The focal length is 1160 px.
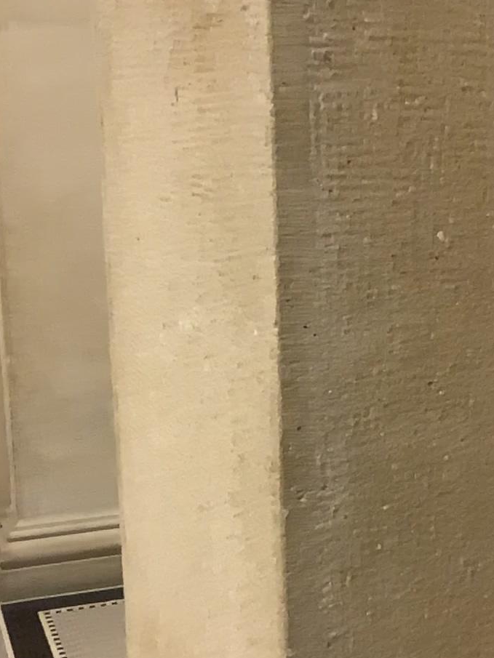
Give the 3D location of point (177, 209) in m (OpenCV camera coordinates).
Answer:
(-0.05, -0.09, 0.86)

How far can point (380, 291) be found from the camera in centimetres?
69

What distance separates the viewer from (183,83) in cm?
81

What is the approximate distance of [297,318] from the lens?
67cm

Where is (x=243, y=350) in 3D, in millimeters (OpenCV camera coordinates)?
(-2, 14, 724)

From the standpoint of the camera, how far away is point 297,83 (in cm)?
65

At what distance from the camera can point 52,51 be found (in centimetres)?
411

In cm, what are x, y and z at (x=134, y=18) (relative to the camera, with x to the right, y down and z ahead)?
(-9, -25, 95)

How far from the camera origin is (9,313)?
426cm

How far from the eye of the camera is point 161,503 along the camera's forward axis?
3.30 feet

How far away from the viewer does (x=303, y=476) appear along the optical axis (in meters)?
0.69

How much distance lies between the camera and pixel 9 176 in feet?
13.8
